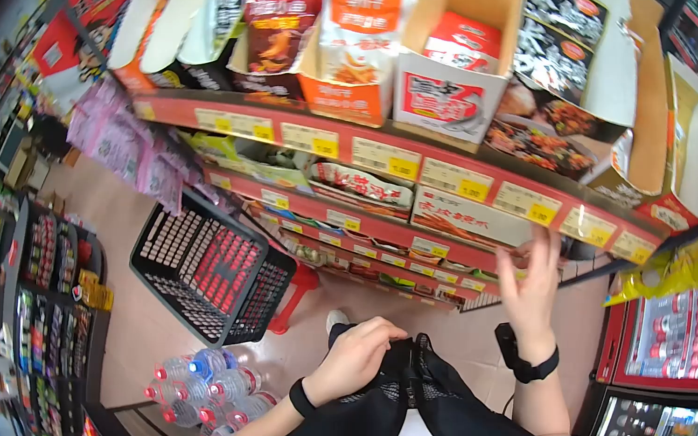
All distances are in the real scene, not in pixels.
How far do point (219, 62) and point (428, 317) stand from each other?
4.375 ft

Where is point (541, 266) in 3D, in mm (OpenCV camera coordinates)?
(194, 49, 242)

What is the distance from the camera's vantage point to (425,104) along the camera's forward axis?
7.25 inches

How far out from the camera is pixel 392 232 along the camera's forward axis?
47.4cm

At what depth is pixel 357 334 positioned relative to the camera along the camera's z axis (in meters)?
0.322

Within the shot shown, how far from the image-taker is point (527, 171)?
201 mm

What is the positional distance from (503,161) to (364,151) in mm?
121

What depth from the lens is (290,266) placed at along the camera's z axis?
0.925 meters

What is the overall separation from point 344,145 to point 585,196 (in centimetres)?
22.5

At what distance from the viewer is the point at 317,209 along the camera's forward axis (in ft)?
1.663

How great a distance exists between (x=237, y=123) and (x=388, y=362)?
38.9 centimetres

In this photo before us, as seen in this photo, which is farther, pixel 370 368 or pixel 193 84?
pixel 370 368

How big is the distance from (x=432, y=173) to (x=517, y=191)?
0.077m

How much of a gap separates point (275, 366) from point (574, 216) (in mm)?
1411

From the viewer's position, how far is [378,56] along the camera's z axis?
0.668ft

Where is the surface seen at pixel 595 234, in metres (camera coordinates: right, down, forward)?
(0.234, 0.015, 0.200)

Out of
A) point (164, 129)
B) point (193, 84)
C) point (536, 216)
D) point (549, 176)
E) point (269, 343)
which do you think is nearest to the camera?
point (549, 176)

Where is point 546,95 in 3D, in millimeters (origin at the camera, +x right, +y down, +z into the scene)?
(114, -74, 129)

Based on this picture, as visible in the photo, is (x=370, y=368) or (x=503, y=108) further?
(x=370, y=368)

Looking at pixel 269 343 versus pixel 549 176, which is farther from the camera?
pixel 269 343

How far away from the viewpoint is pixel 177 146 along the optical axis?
0.496 meters

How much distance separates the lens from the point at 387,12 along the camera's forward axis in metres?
0.175

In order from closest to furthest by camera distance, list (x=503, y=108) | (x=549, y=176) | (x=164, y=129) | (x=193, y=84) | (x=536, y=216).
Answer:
1. (x=503, y=108)
2. (x=549, y=176)
3. (x=536, y=216)
4. (x=193, y=84)
5. (x=164, y=129)
